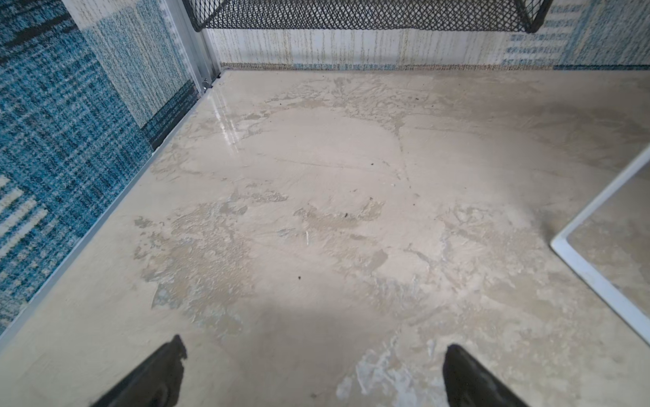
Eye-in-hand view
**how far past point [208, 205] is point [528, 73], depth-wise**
~10.3 centimeters

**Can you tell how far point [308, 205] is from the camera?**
~22.8 centimeters

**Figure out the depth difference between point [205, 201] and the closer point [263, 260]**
~4.0 centimeters

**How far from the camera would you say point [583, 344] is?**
~15.5 centimeters

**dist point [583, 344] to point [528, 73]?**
~30.5 centimeters

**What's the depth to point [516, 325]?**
~16.2 centimeters

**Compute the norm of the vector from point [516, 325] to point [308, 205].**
~15.9 centimeters

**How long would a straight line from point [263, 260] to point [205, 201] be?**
~8.5 centimeters

